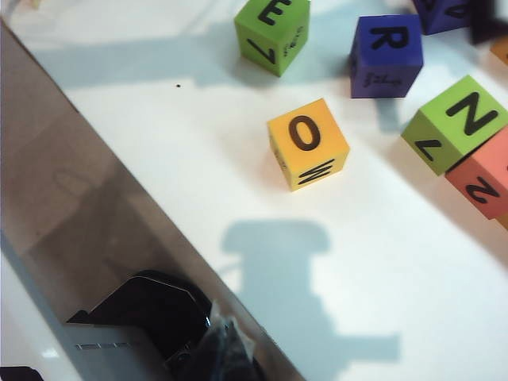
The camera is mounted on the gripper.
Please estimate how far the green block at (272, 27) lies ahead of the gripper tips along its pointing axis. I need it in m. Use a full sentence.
In the pointing direction, the distance still to close between the jaws and the green block at (272, 27) is 0.276 m.
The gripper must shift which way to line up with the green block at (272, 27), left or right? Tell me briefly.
The green block at (272, 27) lies to the gripper's right.
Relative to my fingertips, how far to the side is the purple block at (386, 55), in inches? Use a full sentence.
The left/right displacement of the purple block at (386, 55) relative to the tool tip is 4.2 in right.
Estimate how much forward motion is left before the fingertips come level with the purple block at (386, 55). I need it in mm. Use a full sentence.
The axial distance from the jaws to the purple block at (386, 55) is 244 mm.
